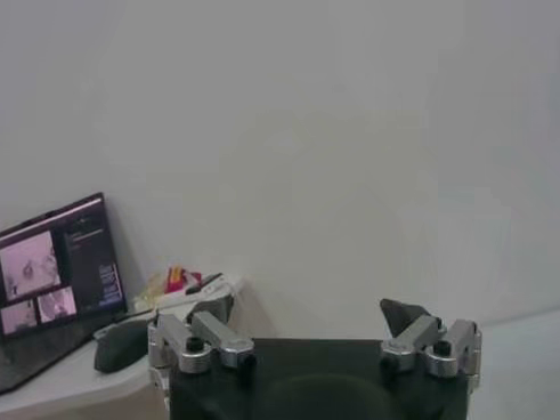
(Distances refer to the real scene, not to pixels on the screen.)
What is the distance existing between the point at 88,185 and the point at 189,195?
24.0 centimetres

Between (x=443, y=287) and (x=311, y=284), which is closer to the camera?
(x=443, y=287)

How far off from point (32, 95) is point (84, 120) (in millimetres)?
140

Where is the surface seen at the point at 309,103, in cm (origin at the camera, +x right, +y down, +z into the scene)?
(5.3, -18.8, 66.2)

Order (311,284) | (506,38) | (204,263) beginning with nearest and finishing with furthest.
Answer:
(506,38), (311,284), (204,263)

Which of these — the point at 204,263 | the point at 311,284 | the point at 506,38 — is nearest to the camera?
the point at 506,38

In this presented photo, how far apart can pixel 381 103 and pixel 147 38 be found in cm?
46.1

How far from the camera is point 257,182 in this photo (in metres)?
0.709

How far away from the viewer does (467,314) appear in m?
0.639

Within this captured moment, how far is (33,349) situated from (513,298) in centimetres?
85.8

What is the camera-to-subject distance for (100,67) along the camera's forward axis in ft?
2.504

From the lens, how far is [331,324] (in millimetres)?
708

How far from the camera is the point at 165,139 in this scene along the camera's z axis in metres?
0.748

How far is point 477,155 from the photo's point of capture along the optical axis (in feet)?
1.975

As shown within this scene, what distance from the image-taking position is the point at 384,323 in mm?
680

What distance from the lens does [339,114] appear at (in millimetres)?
651

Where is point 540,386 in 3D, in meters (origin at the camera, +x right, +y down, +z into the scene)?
(0.332, 0.224, 0.460)

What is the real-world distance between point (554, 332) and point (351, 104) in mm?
479

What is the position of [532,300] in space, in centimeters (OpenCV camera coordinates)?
(42.4, 15.2, 60.9)

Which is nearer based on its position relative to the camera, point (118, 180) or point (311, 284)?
point (311, 284)

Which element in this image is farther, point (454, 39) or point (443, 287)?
point (443, 287)

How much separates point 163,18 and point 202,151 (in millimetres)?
257

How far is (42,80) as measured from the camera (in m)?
0.804
